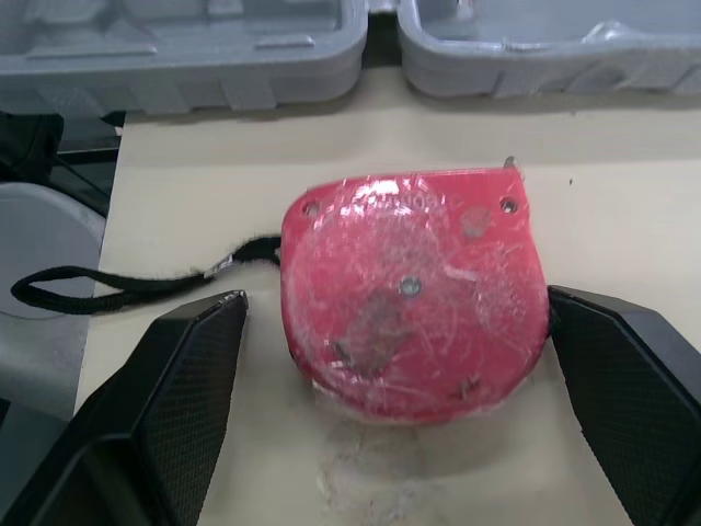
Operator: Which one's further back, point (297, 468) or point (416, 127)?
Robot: point (416, 127)
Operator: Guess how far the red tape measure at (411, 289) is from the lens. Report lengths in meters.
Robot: 0.08 m
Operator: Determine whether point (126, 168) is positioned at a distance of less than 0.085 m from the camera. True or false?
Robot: false
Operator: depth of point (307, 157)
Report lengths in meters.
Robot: 0.13 m
